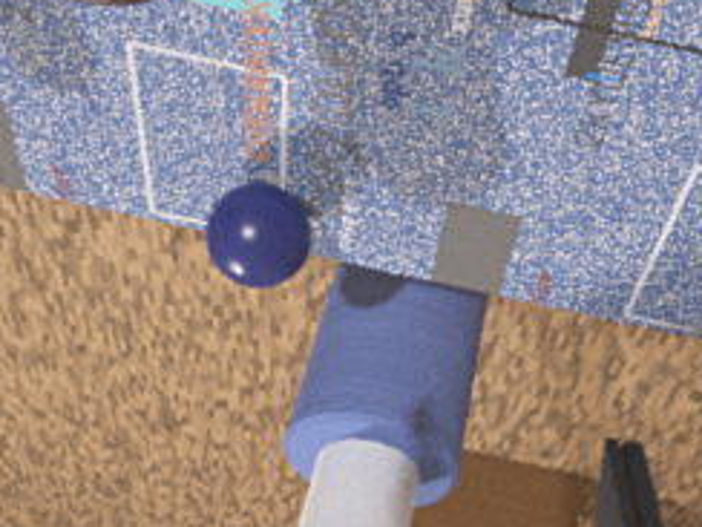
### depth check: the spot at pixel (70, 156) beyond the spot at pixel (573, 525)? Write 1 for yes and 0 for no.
0

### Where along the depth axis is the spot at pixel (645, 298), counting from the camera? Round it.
I'd estimate 38 cm.

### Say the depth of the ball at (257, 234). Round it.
Looks like 35 cm.

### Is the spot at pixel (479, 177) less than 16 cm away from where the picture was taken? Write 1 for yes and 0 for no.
0

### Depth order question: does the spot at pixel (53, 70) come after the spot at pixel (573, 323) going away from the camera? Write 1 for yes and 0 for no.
0

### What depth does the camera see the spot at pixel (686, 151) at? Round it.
Maybe 32 cm.

